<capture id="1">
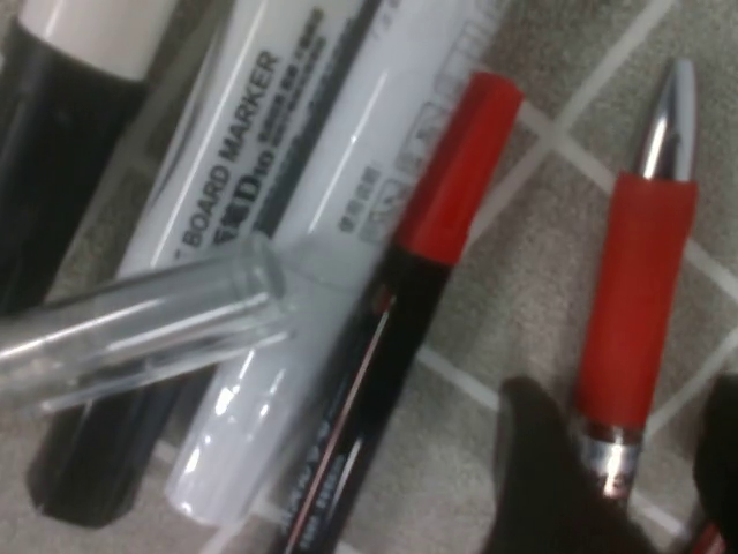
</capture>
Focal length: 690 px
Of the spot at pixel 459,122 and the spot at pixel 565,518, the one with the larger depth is the spot at pixel 459,122.
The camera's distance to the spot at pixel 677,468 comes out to 120 mm.
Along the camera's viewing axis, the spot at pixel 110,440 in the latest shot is 103 mm out.
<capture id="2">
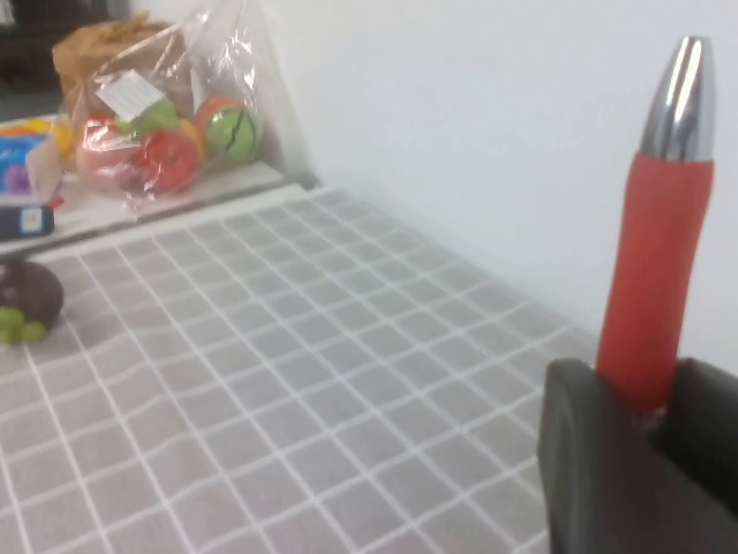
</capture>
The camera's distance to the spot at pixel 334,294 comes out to 588 mm.
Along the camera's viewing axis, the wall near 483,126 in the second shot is 555 mm out.
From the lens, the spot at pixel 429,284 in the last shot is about 606 mm away.
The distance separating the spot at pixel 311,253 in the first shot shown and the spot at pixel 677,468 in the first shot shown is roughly 74 mm.
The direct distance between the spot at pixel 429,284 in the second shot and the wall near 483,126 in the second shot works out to 141 mm.
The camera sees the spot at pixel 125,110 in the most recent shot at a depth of 781 mm.
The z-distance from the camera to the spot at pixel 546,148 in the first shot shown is 110 mm.
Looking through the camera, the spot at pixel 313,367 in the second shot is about 502 mm away.
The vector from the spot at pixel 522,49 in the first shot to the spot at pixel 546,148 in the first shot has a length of 15 mm.
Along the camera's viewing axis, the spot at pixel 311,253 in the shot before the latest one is 100 mm out.
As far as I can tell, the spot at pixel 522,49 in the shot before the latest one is 104 mm from the camera.
